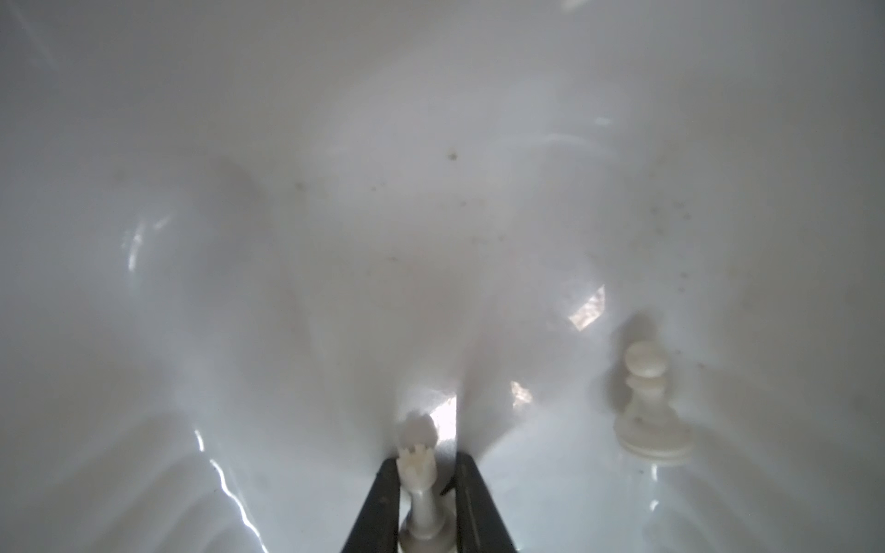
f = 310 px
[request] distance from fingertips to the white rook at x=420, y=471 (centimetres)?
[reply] 0.9 cm
